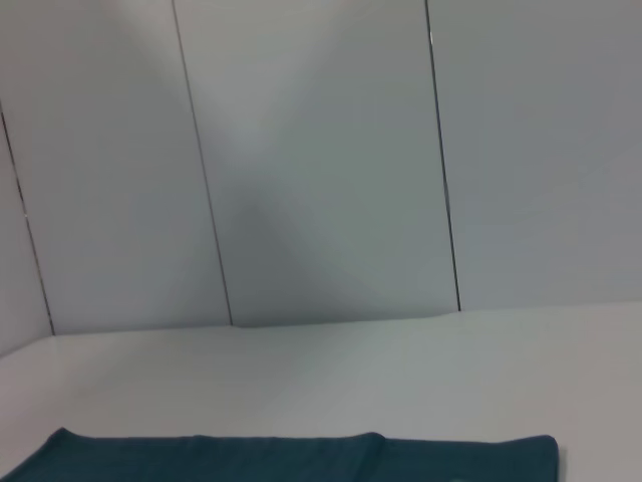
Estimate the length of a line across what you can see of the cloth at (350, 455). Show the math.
Real size: about 53.2 cm
Opposite edges: (32, 455), (557, 455)
Size in the image = 557 - 32 = 525 px
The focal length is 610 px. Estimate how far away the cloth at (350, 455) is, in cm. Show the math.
Depth = focal length * real size / size in the image = 610 * 53.2 / 525 = 61.8 cm
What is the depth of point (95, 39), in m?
0.992
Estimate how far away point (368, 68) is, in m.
0.867
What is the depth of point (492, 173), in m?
0.855
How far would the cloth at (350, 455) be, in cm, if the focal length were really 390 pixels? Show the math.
Depth = focal length * real size / size in the image = 390 * 53.2 / 525 = 39.5 cm
